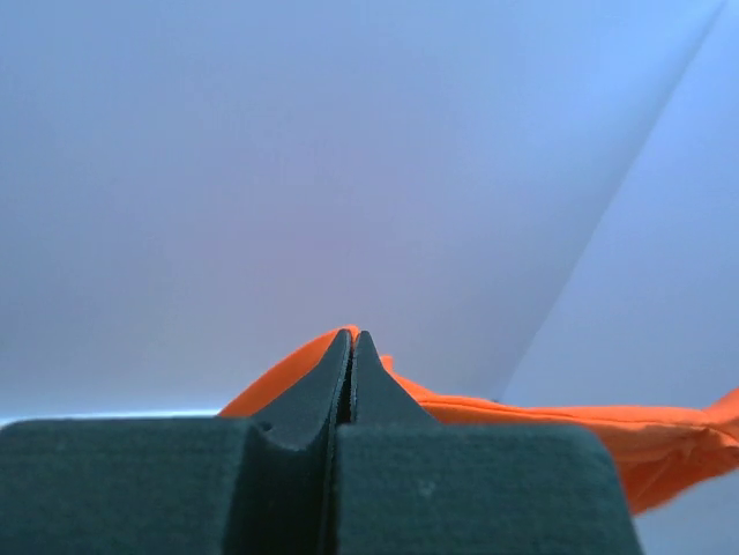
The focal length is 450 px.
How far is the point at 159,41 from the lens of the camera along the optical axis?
1.574 ft

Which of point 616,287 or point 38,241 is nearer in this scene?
point 38,241

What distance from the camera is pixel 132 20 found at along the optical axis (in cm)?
46.1

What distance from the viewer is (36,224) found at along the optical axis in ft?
1.713

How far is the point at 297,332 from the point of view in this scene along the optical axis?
763mm

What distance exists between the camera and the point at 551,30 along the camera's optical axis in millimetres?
669

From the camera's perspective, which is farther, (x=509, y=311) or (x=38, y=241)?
(x=509, y=311)

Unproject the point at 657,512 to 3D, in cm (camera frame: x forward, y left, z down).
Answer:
(79.5, -50.7, 40.8)

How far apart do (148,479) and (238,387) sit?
0.789 m

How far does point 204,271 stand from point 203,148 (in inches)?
6.85

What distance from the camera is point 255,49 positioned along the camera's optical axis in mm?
520

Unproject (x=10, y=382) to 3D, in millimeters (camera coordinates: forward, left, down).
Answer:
(606, 491, 134)

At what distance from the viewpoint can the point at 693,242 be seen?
796 mm

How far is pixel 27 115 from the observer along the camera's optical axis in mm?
467

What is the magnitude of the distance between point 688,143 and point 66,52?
3.138ft

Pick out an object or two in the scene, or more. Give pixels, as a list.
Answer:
- orange cloth (508, 414)

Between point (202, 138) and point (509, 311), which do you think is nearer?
point (202, 138)

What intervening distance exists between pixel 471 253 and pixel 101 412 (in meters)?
0.665
